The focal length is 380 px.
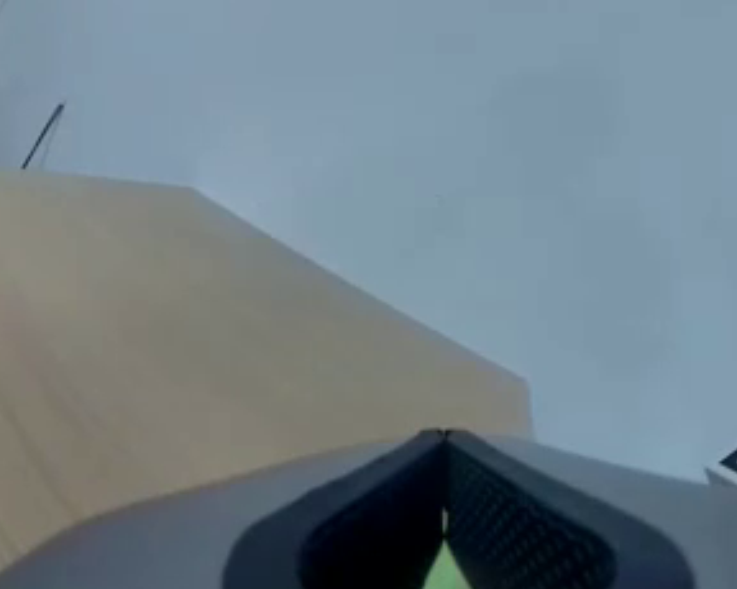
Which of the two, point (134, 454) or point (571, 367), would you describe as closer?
point (134, 454)

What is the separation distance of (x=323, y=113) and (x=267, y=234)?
32.3 centimetres

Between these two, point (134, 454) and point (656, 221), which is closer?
point (134, 454)

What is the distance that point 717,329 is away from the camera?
581 mm

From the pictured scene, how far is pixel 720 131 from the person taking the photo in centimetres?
51.5

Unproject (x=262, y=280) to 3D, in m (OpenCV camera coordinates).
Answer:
(-0.192, -0.023, 0.703)

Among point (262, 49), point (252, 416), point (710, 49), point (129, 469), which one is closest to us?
point (129, 469)

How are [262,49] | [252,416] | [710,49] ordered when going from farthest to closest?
[262,49], [710,49], [252,416]

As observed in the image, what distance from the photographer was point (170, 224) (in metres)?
0.752

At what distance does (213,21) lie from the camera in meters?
0.960

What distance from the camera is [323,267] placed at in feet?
2.947

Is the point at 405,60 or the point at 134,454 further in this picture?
the point at 405,60

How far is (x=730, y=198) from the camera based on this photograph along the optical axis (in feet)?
1.742

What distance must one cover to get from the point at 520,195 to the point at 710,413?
617 millimetres

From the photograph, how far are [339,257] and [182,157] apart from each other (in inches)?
23.43

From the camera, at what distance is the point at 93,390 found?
0.327m

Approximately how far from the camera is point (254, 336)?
0.527 meters

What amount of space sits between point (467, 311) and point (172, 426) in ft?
1.948

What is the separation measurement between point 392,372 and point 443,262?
0.299m

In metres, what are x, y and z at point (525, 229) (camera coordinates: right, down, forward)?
(0.309, -0.126, 0.711)

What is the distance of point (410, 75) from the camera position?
75.3 centimetres

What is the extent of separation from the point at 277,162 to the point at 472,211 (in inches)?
19.56

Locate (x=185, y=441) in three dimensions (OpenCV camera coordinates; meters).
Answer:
(-0.161, 0.130, 0.329)
